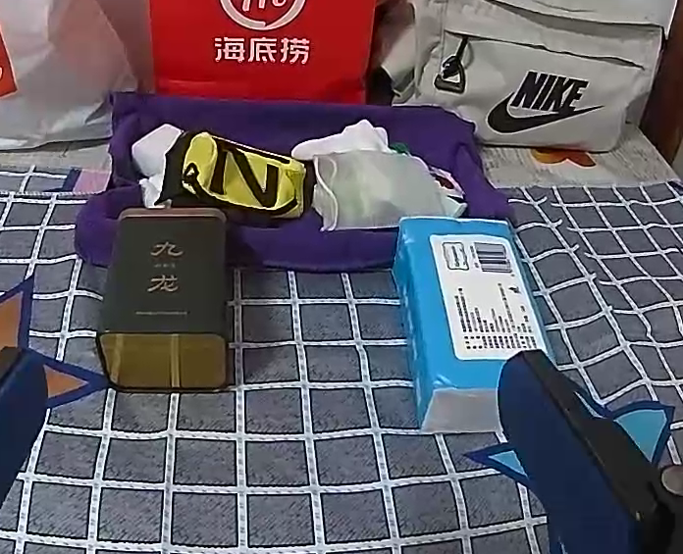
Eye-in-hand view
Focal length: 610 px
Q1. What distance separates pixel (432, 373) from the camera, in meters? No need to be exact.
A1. It's about 0.36 meters away.

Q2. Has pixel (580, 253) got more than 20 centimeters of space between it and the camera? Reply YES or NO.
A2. YES

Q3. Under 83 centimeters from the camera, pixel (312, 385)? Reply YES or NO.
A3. YES

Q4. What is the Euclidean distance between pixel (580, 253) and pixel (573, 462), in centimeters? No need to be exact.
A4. The distance is about 47 centimeters.

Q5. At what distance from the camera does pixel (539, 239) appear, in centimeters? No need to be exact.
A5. About 54 centimeters.

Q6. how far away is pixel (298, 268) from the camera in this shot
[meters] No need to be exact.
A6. Maybe 0.48 meters.

